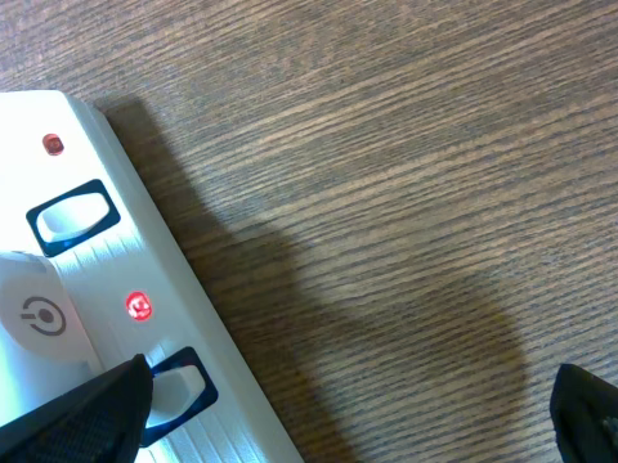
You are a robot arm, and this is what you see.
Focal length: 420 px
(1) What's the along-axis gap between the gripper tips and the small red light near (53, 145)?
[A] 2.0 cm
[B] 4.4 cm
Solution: B
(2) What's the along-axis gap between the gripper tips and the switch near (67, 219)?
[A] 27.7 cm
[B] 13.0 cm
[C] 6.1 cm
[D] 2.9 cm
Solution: D
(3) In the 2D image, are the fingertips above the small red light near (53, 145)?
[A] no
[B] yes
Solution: A
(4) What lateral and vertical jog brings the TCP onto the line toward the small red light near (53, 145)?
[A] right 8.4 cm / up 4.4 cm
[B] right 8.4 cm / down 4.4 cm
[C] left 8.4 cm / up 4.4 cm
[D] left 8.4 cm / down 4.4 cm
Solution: C
